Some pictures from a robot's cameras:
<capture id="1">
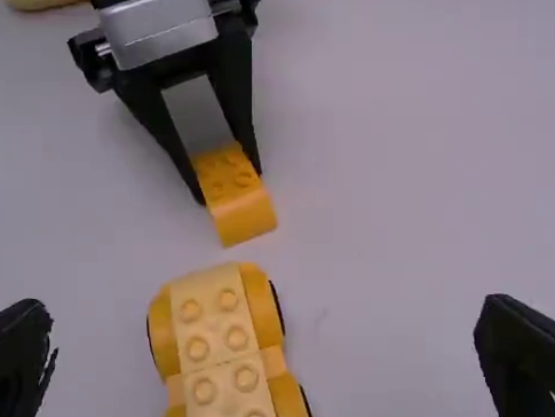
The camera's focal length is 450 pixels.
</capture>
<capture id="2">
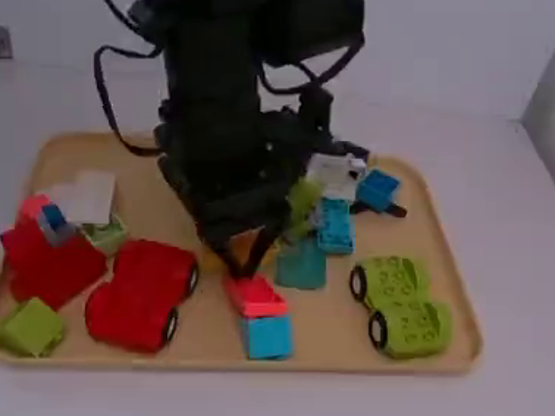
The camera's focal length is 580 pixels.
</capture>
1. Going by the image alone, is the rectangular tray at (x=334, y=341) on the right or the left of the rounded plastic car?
right
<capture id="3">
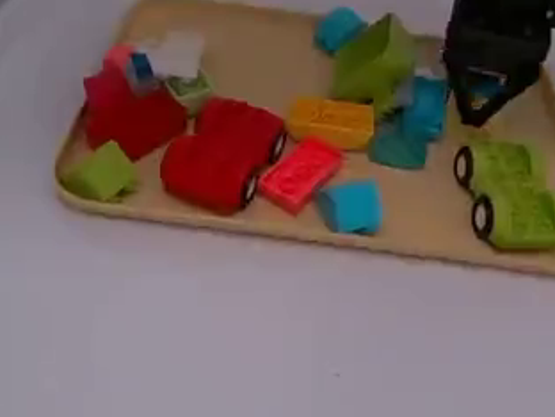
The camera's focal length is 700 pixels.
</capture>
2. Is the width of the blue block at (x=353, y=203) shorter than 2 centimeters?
no
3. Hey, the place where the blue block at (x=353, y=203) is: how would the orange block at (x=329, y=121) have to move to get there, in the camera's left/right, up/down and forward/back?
right 1.4 centimeters; down 5.2 centimeters; back 6.0 centimeters
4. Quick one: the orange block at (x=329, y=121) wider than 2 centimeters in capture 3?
yes
